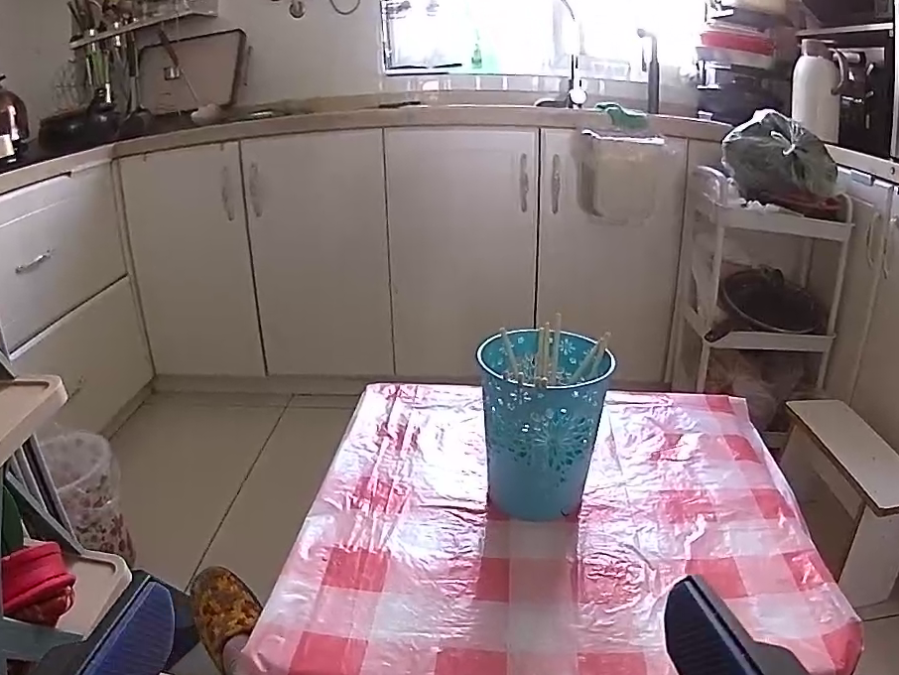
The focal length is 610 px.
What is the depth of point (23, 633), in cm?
30.6
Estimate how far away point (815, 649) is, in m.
0.401
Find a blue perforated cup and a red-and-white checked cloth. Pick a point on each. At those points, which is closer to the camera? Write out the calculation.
Blue perforated cup: pixel (545, 427), depth: about 53.7 cm
Red-and-white checked cloth: pixel (520, 638), depth: about 46.4 cm
Depths: 46.4 < 53.7
Closer to the camera: red-and-white checked cloth
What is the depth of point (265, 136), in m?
1.389
